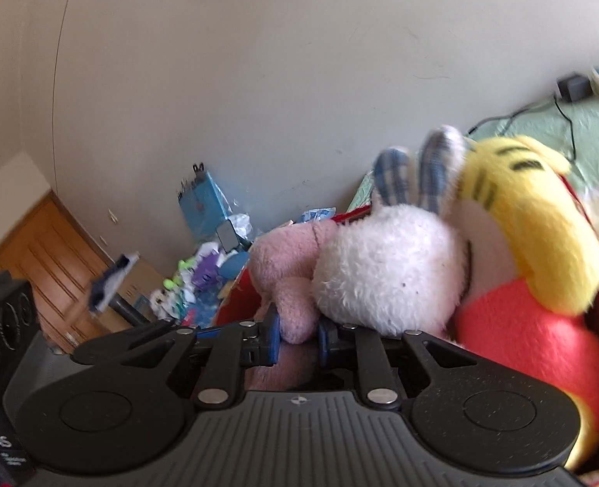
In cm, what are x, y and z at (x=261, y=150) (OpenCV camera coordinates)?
(-10.0, -24.7, 74.2)

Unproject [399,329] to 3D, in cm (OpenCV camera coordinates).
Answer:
(3.6, 3.1, 9.7)

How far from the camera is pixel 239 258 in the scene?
636 millimetres

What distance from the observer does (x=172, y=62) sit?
2.062ft

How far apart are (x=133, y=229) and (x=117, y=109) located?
31.21 inches

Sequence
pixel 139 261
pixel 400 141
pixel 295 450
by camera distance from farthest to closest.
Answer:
pixel 139 261
pixel 400 141
pixel 295 450

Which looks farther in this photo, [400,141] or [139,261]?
[139,261]

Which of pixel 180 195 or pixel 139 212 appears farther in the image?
pixel 139 212

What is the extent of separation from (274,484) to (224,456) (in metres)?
0.01

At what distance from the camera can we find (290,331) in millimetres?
118

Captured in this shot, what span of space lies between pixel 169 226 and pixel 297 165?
0.79 m

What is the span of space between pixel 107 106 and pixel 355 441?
1236 millimetres

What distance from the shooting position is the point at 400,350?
84mm

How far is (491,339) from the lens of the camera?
0.09 meters

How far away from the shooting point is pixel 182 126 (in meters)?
0.79

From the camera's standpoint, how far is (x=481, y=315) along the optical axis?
10.2 centimetres

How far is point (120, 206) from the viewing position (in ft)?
4.40

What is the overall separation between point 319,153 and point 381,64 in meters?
0.27

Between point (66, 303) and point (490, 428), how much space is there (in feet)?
8.80

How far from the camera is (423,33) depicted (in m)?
0.39

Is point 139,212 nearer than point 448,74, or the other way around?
point 448,74

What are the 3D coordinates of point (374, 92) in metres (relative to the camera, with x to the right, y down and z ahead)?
(0.152, -0.307, 0.517)

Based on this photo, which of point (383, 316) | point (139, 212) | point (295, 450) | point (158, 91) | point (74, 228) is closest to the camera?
point (295, 450)
